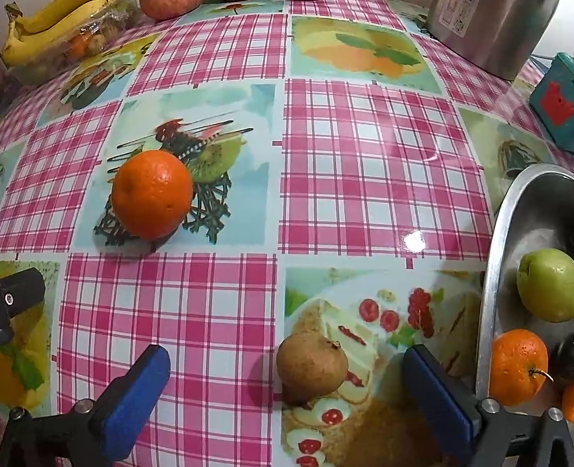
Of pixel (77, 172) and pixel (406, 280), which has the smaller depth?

Pixel (406, 280).

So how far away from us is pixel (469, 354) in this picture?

10.2 centimetres.

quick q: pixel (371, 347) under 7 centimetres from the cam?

No.

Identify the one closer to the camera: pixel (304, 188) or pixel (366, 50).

Pixel (304, 188).

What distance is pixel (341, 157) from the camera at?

14.0 centimetres.

